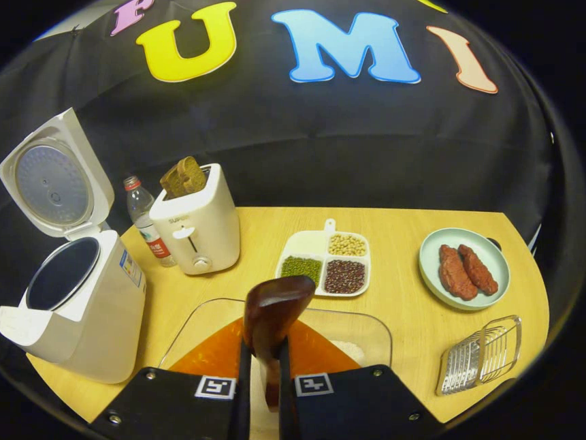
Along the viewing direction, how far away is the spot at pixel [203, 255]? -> Somewhere near 34.8 cm.
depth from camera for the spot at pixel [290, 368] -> 7.7 cm.
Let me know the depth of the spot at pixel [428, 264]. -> Around 31.2 cm.
